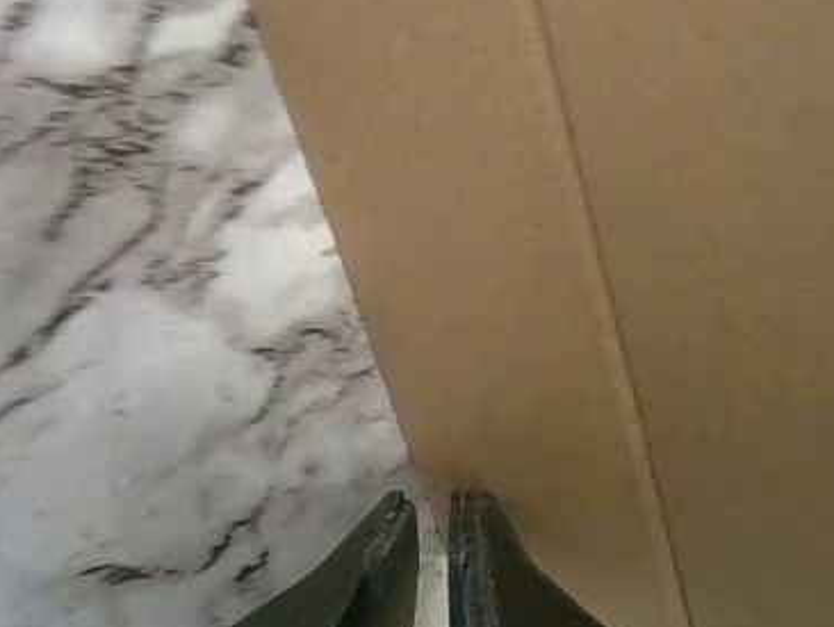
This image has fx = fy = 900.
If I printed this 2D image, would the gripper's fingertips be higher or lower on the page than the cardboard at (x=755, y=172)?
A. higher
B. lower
B
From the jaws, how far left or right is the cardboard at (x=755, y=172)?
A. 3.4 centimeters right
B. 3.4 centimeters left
A
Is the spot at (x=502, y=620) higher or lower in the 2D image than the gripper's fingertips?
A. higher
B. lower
B
